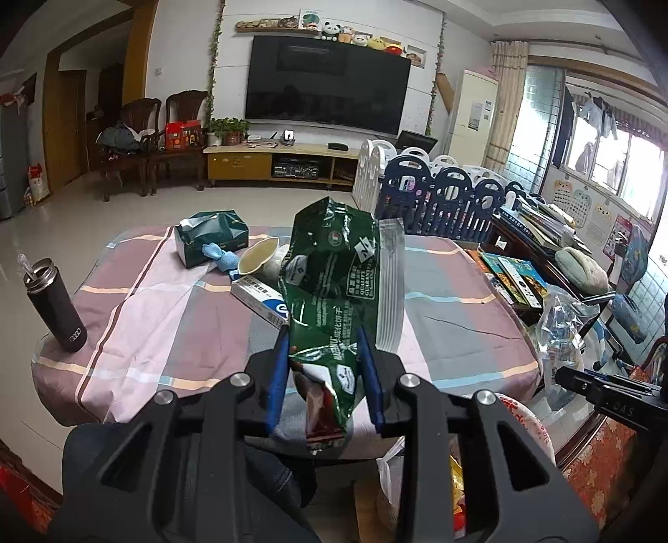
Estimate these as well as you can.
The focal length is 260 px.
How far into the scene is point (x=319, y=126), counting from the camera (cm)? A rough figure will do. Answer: 242 centimetres
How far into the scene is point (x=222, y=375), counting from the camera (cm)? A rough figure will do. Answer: 31 centimetres
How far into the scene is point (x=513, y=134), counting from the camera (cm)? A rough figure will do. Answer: 203 centimetres
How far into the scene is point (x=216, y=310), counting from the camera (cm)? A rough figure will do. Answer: 41 centimetres
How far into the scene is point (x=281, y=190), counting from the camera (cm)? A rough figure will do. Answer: 234 centimetres
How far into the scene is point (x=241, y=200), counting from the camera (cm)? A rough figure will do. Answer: 206 centimetres
